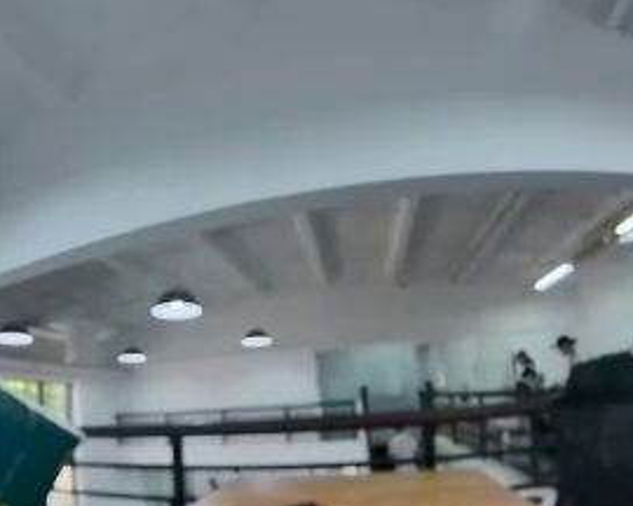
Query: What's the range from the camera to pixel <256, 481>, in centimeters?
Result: 114.7 centimeters.
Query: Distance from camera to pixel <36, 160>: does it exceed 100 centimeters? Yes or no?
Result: Yes.
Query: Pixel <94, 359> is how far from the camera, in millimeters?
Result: 5466 millimeters.
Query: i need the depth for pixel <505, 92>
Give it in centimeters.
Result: 208.0 centimeters.
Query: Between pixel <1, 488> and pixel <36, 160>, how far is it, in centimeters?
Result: 331.1 centimeters.
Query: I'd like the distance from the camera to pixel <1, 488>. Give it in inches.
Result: 5.2 inches.
